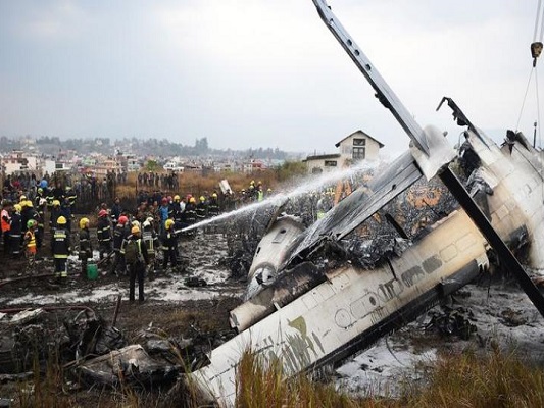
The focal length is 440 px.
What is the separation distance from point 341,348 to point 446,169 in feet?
9.98

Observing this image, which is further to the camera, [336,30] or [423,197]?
[423,197]

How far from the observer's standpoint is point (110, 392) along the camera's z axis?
20.0 feet

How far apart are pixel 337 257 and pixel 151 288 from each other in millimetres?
7726

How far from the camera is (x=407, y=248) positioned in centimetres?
749

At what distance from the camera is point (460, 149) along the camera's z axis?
10318mm

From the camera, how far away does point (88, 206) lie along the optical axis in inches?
1105

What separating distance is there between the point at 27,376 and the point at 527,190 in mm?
10403

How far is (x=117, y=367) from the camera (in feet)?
20.7

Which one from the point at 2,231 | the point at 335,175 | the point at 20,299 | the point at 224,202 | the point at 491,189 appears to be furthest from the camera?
the point at 224,202

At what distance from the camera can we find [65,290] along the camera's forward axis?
12.4m

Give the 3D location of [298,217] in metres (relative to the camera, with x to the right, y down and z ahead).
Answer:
(0.64, 0.34, 10.60)

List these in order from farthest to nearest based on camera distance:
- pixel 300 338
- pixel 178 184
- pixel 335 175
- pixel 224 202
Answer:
pixel 178 184
pixel 224 202
pixel 335 175
pixel 300 338

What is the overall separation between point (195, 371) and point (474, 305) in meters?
8.36

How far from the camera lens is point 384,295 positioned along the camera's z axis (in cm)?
700

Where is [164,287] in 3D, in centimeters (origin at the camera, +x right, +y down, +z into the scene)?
(-320, 249, 1305)

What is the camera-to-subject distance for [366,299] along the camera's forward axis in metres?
6.84

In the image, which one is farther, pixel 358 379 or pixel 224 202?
pixel 224 202

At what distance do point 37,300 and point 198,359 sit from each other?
23.1 feet

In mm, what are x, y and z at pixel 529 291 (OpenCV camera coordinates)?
(4051, 1375, 6869)

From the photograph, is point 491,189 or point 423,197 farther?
point 423,197

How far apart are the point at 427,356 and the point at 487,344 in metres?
1.08

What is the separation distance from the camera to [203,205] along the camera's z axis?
2326cm
